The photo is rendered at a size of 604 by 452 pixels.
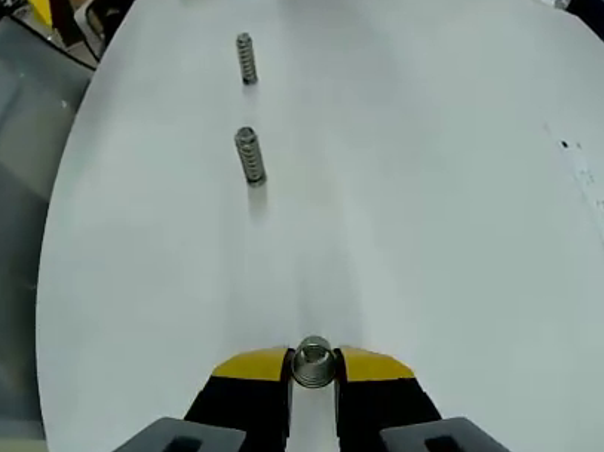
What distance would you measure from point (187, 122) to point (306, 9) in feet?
0.84

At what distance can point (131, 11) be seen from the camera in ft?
1.35

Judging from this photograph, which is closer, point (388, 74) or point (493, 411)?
point (493, 411)

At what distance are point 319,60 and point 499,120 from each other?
0.703 ft

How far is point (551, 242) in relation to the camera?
8.89 inches

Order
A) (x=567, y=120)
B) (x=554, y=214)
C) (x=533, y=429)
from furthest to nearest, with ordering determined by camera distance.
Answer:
(x=567, y=120) > (x=554, y=214) > (x=533, y=429)

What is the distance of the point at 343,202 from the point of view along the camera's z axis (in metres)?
0.24

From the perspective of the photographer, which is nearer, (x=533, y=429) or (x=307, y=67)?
(x=533, y=429)

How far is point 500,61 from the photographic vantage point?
1.102 ft

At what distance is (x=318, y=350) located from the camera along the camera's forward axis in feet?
0.41

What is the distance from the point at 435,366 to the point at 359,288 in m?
0.08

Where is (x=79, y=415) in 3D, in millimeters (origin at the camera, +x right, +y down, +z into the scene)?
(-178, 154, 169)

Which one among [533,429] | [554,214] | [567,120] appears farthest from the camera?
[567,120]

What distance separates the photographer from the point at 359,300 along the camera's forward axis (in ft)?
0.70

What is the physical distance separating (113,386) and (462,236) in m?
0.30

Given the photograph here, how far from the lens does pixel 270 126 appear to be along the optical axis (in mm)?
276

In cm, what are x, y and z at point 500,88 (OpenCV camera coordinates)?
(24.9, -17.1, 30.9)

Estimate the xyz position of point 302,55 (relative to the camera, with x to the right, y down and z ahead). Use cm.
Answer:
(-0.1, -19.4, 32.2)

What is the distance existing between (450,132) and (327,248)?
0.17 m

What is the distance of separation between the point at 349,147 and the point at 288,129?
57mm

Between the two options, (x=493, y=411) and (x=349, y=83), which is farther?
(x=349, y=83)

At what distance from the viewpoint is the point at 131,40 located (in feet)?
1.18

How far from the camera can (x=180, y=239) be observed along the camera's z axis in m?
0.23
